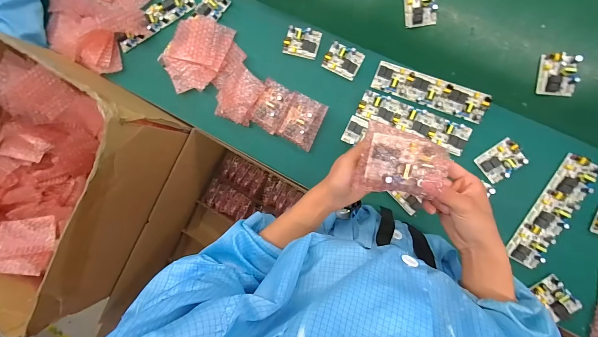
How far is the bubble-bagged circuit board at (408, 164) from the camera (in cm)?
37.7
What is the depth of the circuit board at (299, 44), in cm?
67.4
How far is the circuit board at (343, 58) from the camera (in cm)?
65.8
